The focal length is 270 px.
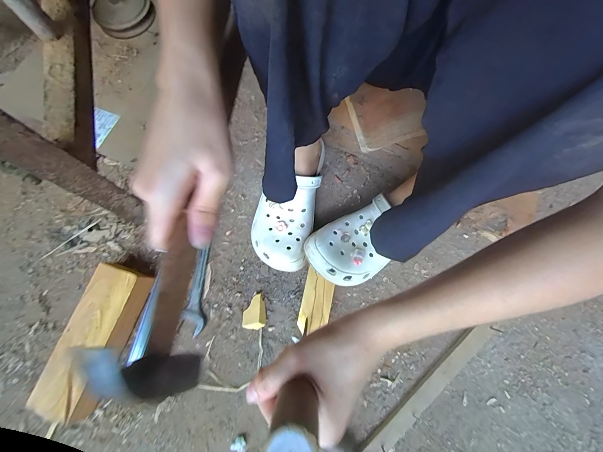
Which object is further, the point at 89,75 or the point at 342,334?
the point at 89,75

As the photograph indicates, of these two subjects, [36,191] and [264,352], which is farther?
[36,191]

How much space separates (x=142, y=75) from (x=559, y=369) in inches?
35.03

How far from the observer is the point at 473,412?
40.5 cm

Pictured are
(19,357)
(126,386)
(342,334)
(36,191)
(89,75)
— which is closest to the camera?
(126,386)

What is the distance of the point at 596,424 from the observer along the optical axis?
1.305ft

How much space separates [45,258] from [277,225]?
397mm

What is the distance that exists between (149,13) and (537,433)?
85.0 centimetres

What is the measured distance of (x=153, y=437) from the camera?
0.405m

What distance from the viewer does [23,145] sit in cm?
25.7

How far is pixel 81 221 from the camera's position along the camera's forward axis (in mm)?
471

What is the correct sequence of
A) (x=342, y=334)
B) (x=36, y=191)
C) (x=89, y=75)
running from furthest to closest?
(x=36, y=191) > (x=89, y=75) > (x=342, y=334)

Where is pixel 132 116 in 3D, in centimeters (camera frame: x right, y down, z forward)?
(-32.3, -20.9, 52.3)

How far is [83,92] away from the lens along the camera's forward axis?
0.362 m

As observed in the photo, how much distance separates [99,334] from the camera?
39.2 centimetres

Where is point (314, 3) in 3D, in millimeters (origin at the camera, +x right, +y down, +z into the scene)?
(7, -117, 143)

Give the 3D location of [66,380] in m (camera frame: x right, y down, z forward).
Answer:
(-0.325, 0.215, 0.379)

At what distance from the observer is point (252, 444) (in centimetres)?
40.1

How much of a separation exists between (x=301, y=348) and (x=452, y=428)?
351 millimetres

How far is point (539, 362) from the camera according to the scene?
421 millimetres

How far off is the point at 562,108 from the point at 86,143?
0.445 m

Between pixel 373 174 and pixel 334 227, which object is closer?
pixel 334 227

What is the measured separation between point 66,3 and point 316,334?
0.536 m
